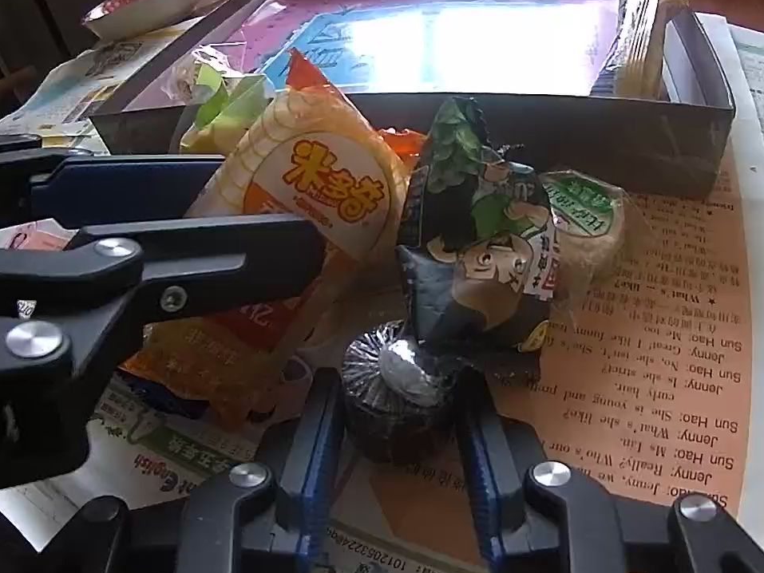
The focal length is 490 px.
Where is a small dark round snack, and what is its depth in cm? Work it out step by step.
Pixel: (396, 389)
Edge pixels: (343, 397), (452, 387)
Span in pixels = sqrt((452 - 343)^2 + (397 - 387)^2) = 109 px
Physical span ≈ 2.3 cm
Depth = focal length * physical span / span in pixels = 490 * 2.3 / 109 = 10.3 cm
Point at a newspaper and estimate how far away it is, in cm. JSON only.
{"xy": [697, 372], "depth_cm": 11.8}
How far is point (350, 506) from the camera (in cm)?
11.3
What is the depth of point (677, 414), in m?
0.11
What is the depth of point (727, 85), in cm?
14.0
